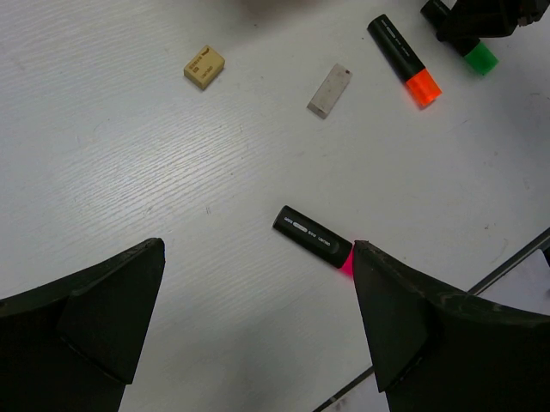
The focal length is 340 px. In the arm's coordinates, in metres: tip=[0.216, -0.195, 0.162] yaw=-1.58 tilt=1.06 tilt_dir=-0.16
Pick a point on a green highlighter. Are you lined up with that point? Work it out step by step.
Green highlighter: at (478, 56)
Going straight down, the gripper lands at: (216, 254)
Error right in the picture ≈ 0.283 m
Error up in the picture ≈ 0.224 m
Picture right, in the arm's axes = (cos(yaw), sin(yaw)) = (cos(-1.58), sin(-1.58)) = (-0.009, -1.000)
Picture up, in the arm's axes = (-sin(yaw), cos(yaw)) = (1.000, -0.009)
Move = error right × picture right + error up × picture up = 0.283 × (-0.009, -1.000) + 0.224 × (1.000, -0.009) = (0.221, -0.285) m
Goal = tip + move = (0.216, -0.195) + (0.221, -0.285) = (0.437, -0.480) m
Length of the move = √(0.221² + (-0.285)²) = 0.361 m
Lined up (within 0.02 m)? 0.361 ≥ 0.02, so no
